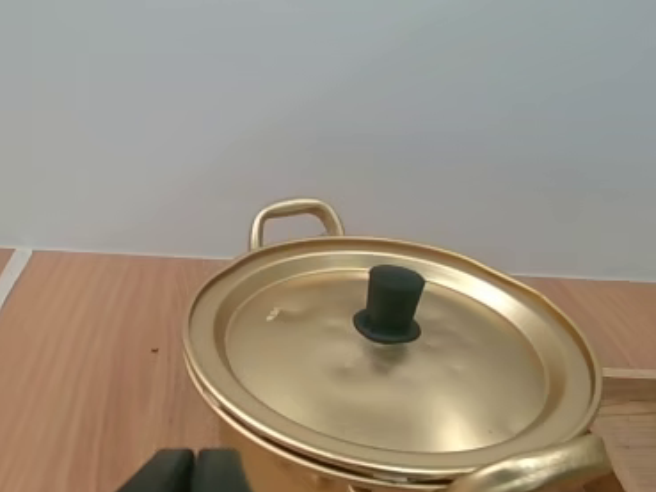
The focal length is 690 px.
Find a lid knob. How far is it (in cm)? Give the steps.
Location: (395, 286)
Edges: (386, 343), (392, 265)
Span in the image = √((392 − 386)² + (343 − 265)²) = 78 px
Real span ≈ 3.2 cm
Distance from the camera = focal length × real span / span in the image = 690 × 3.2 / 78 = 28.3 cm
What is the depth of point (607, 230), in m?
0.488
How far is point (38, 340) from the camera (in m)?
0.397
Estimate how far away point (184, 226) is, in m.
0.483
